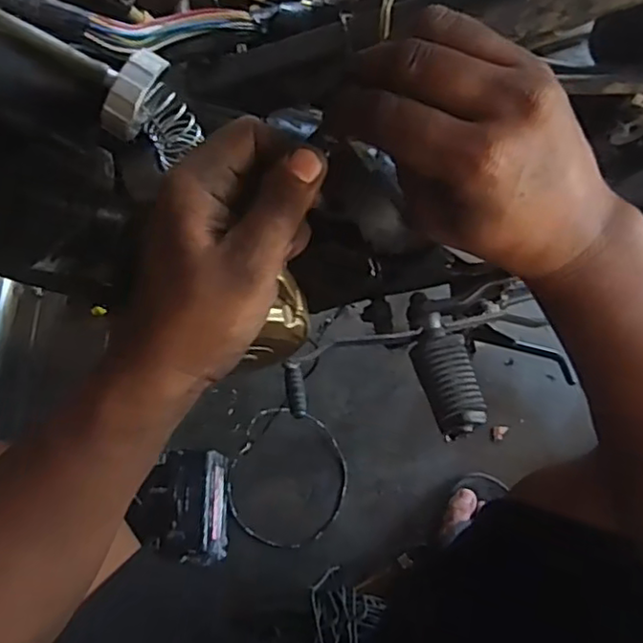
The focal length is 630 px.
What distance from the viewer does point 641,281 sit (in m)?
0.278

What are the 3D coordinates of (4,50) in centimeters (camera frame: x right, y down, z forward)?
(-14.1, -12.1, 28.0)

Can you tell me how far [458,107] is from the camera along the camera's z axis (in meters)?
0.239

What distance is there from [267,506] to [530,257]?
58.3 cm

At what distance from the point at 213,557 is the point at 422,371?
0.351m

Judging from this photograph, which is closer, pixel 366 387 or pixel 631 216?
pixel 631 216

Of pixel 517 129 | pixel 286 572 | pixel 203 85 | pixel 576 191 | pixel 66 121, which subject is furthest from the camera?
pixel 286 572

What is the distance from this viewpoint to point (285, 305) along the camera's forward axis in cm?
49.5

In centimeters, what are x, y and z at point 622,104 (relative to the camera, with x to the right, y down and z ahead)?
(18.7, -13.5, 39.1)

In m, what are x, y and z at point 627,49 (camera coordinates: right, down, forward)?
(0.210, -0.187, 0.433)

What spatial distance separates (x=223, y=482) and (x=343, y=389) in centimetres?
18.8

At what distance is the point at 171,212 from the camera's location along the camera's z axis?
25.9 centimetres

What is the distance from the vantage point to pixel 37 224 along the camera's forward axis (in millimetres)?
438

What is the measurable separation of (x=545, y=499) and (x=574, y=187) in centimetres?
22.1

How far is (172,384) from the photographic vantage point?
0.267 metres

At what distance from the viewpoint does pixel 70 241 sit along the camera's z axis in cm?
46.0

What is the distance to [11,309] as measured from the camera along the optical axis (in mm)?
852

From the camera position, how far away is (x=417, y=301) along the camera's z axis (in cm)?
54.6

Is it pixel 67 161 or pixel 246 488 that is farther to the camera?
pixel 246 488

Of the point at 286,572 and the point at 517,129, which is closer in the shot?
the point at 517,129

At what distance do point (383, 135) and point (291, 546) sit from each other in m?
0.618

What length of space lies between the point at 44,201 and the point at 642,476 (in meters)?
0.393

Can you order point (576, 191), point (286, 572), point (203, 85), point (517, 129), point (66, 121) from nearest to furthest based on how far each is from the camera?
1. point (517, 129)
2. point (576, 191)
3. point (203, 85)
4. point (66, 121)
5. point (286, 572)
